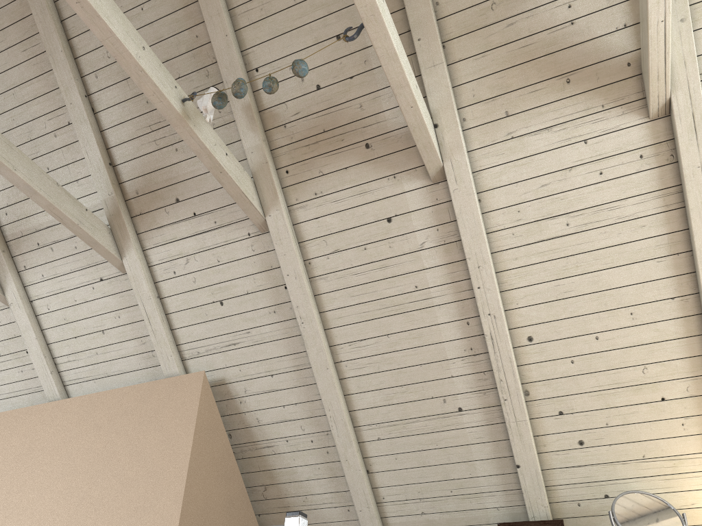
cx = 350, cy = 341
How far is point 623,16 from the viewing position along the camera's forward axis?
1.56m

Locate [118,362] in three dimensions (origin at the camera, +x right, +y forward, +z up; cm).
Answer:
(-92, 238, -8)

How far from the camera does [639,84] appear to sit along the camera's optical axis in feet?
5.22

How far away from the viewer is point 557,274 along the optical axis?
1.79m

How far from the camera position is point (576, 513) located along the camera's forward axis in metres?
1.99

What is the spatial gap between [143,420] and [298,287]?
767 mm

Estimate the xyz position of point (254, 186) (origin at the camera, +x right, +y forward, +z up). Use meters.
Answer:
(-0.31, 1.95, 0.50)

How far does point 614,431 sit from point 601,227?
0.63 m

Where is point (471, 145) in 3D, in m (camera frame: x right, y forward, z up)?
(0.35, 1.76, 0.57)

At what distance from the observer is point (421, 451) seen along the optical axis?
210 cm

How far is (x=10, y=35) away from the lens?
6.91 feet

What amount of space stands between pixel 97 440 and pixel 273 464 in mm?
657

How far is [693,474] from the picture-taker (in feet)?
6.04

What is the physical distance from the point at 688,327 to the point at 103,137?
199 centimetres

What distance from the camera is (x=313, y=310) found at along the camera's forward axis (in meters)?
2.02

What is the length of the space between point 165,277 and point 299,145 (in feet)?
2.32

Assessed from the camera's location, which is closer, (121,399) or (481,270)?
(481,270)

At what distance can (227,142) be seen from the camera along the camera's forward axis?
6.49ft

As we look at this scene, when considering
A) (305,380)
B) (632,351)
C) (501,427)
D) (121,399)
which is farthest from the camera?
(121,399)

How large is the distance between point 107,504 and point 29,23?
1.67 meters

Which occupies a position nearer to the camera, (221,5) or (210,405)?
(221,5)

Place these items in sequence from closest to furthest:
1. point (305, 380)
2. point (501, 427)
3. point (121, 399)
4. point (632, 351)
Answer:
1. point (632, 351)
2. point (501, 427)
3. point (305, 380)
4. point (121, 399)
